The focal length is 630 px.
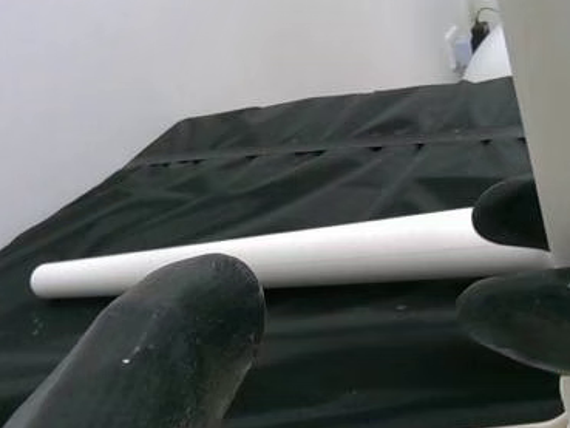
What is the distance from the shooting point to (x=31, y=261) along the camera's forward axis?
0.479 m

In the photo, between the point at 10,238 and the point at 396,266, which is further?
the point at 10,238

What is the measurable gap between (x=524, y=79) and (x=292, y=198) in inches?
12.00

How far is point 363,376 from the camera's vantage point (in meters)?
0.271

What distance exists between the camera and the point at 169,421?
6.8 centimetres

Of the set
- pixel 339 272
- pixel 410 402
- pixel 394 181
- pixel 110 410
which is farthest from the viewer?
pixel 394 181

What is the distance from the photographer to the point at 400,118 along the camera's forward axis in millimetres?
509

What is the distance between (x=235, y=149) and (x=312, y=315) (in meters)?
0.274

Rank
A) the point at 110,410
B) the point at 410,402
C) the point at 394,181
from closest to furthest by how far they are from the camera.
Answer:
the point at 110,410, the point at 410,402, the point at 394,181

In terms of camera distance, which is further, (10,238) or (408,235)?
(10,238)

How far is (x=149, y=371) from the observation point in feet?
0.223

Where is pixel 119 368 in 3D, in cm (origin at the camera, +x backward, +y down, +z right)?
(-6.7, 1.6, -1.7)

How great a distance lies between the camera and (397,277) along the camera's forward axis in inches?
12.63

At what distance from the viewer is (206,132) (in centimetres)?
62.3

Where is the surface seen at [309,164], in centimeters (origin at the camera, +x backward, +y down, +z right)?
(-47.9, -3.7, 2.0)

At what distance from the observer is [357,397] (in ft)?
0.866

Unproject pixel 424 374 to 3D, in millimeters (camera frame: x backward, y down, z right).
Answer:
(-261, 69, 60)

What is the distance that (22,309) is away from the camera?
41.3 centimetres

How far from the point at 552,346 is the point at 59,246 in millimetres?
411

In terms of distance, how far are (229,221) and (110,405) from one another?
0.373 m

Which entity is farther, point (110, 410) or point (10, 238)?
point (10, 238)

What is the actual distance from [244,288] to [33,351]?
0.985 ft

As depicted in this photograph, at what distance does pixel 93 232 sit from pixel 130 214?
0.098ft
